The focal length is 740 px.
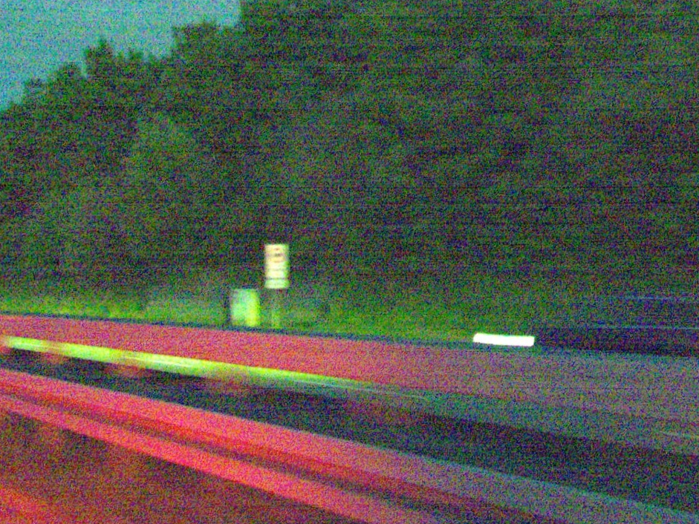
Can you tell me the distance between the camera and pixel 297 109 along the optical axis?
36.2 metres

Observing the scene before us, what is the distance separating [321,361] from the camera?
50.7 feet

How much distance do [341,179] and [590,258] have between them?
33.0 feet

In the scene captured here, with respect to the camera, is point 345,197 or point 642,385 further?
point 345,197

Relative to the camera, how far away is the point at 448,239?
2537 centimetres

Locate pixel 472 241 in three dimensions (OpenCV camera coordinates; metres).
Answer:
(4.42, -0.70, 26.20)

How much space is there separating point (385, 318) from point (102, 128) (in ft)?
142

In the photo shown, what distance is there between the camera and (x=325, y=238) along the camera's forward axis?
30.6 metres

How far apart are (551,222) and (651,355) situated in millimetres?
13570

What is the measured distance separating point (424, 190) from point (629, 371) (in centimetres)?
1620

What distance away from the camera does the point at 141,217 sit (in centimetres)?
3814

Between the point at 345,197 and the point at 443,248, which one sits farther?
the point at 345,197

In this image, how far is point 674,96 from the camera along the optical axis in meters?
18.1

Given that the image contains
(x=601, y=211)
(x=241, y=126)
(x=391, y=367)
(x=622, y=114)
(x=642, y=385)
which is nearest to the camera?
(x=642, y=385)

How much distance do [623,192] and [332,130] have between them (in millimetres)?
16595

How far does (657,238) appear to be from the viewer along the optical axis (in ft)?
65.7

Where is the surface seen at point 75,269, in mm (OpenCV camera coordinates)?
(-14448, 389, 41689)

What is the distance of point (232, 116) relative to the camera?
45.4 m

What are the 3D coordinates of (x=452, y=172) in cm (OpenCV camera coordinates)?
(365, -307, 2579)

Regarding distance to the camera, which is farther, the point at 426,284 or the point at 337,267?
the point at 337,267

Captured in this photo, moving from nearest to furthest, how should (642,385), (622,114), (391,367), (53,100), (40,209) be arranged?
1. (642,385)
2. (391,367)
3. (622,114)
4. (40,209)
5. (53,100)

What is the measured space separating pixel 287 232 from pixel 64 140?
3449cm

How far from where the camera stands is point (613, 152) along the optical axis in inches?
757
